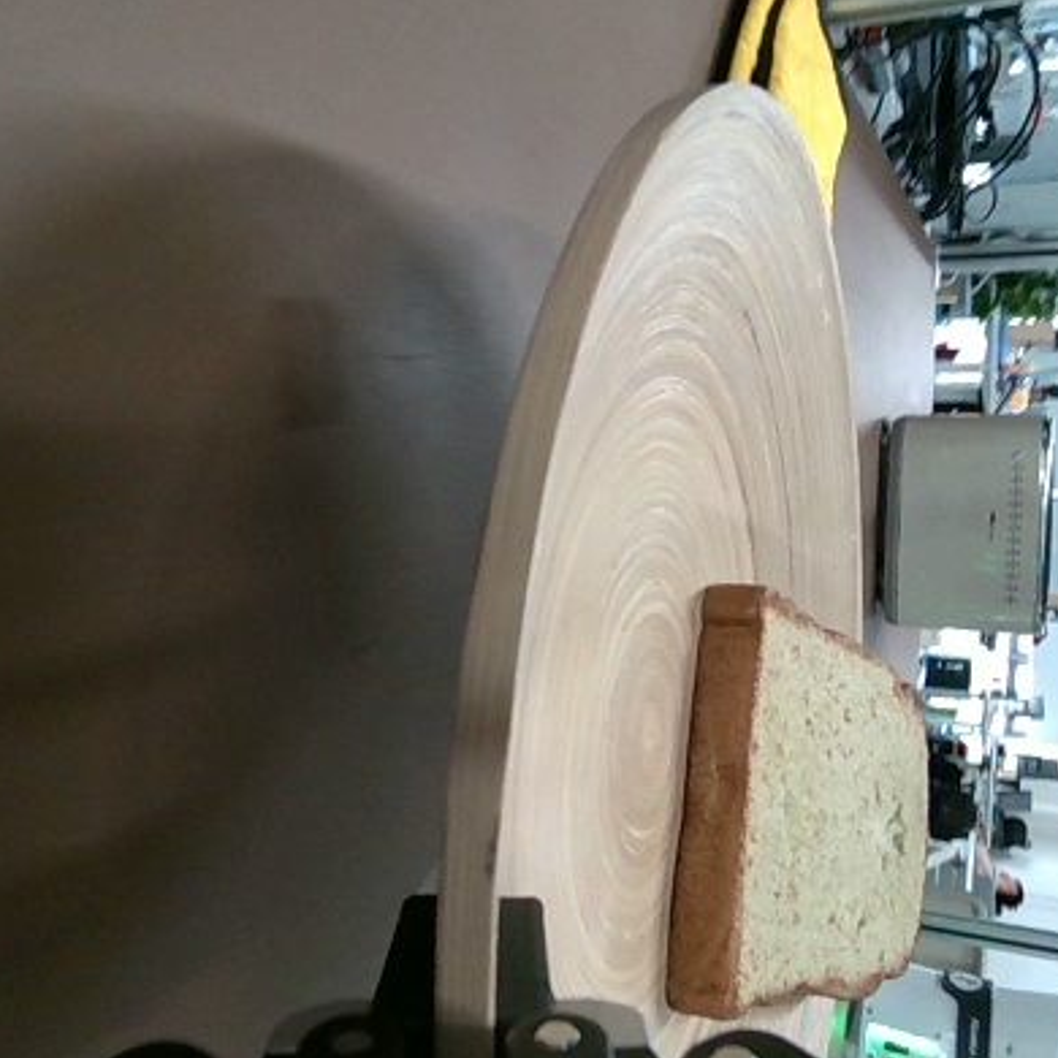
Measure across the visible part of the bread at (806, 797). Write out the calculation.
Real size ≈ 10.7 cm
Opposite edges: (785, 1001), (824, 629)
Size in the image = √((824 - 785)² + (1001 - 629)²) = 374 px
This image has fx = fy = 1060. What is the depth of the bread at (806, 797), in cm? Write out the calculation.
Distance = focal length × real size / size in the image = 1060 × 10.7 / 374 = 30.3 cm
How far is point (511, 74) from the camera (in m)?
0.32
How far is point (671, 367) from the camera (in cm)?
25.1
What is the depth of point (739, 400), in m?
0.29
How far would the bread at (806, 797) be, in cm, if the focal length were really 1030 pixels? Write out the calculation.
Distance = focal length × real size / size in the image = 1030 × 10.7 / 374 = 29.5 cm
